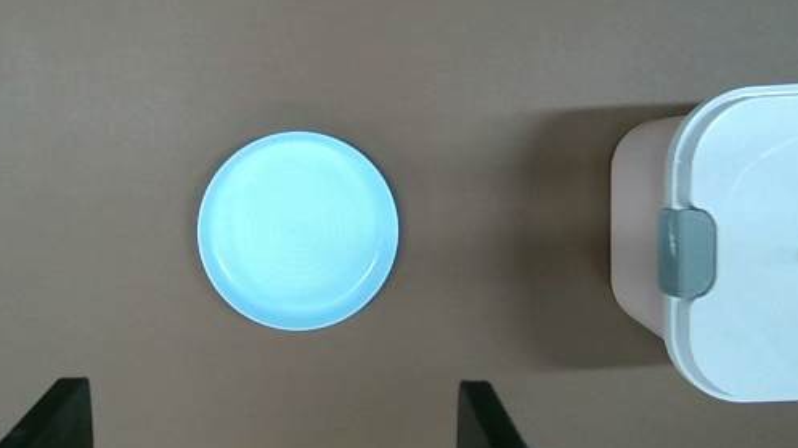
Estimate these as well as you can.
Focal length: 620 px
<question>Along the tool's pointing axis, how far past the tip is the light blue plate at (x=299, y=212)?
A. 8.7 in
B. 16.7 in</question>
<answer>B. 16.7 in</answer>
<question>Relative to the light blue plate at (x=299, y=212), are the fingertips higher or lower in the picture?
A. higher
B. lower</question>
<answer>B. lower</answer>
